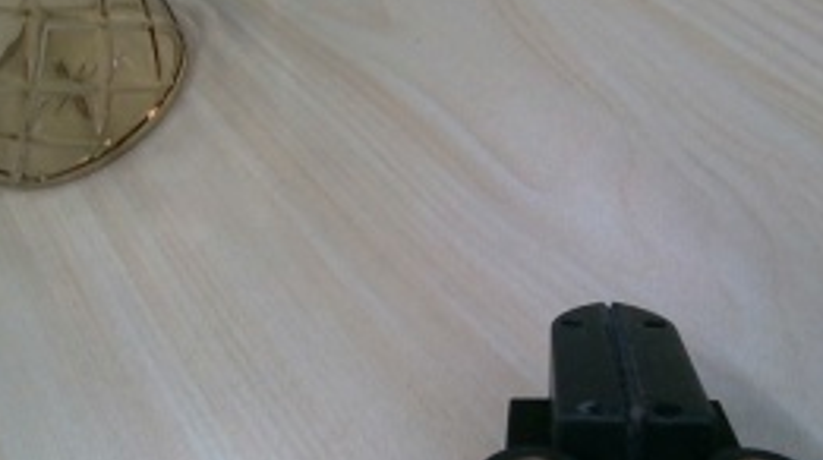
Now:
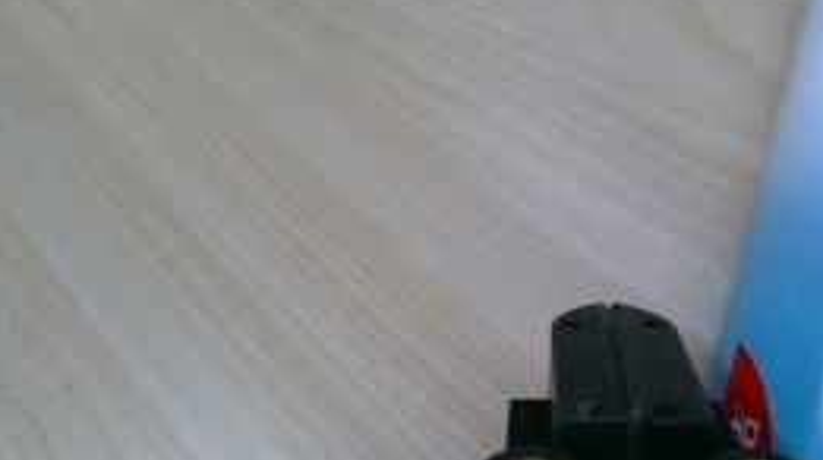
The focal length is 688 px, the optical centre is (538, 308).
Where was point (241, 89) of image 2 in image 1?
[329, 396]
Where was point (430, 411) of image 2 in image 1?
out of view
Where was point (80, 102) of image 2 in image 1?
[135, 381]
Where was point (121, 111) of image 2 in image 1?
[182, 404]
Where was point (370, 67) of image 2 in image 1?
[491, 390]
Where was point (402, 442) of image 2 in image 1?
out of view
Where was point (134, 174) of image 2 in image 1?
out of view
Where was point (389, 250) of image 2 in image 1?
out of view
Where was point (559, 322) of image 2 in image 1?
on the gripper
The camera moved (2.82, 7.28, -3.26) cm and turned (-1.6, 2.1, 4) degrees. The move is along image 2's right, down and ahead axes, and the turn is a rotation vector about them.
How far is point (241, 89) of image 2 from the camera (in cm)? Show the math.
Same point in image 1: (329, 396)
Lens distortion: small
With the camera's turn undone = (329, 396) rotated by (1.6, -2.1, -4) degrees = (308, 393)
Parallax in y = 393 - 89 = 304 px
Pixels from centre = 393 - 308 = 85 px
Depth = (focal length * move down - pixels from centre * move ahead) / parallax = (688 * 7.28 - 85 * (-3.26)) / 304 = (5008.64 - (-277.1)) / 304 = 5285.74 / 304 = 17.4 cm
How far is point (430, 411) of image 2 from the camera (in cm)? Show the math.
Same point in image 1: out of view, so can't triangulate
Depth ~ 13.0 cm
